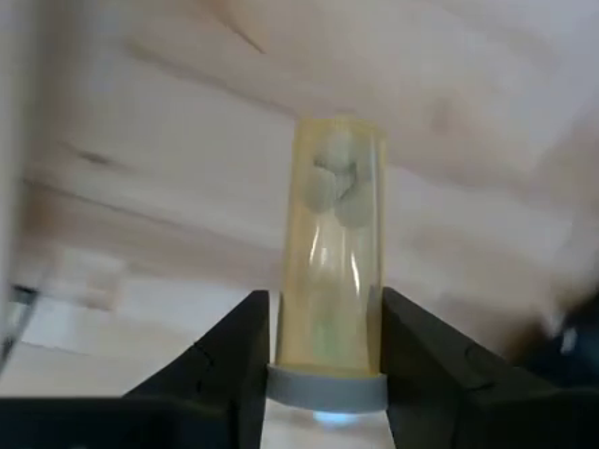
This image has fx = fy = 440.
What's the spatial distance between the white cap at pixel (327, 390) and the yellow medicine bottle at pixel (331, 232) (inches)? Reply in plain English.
The estimated distance from the yellow medicine bottle at pixel (331, 232) to the white cap at pixel (327, 390) is 1.2 in.
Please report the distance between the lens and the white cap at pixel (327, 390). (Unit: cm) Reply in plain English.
The range from the camera to the white cap at pixel (327, 390) is 8.2 cm.
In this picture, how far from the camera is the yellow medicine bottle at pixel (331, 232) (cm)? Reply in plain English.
The range from the camera to the yellow medicine bottle at pixel (331, 232) is 9.4 cm.
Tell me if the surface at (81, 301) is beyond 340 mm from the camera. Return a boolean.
false
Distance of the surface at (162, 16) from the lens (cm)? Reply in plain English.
The surface at (162, 16) sits 17.2 cm from the camera.
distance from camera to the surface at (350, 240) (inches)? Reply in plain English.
Relative to the camera, the surface at (350, 240) sits at a depth of 3.7 in.
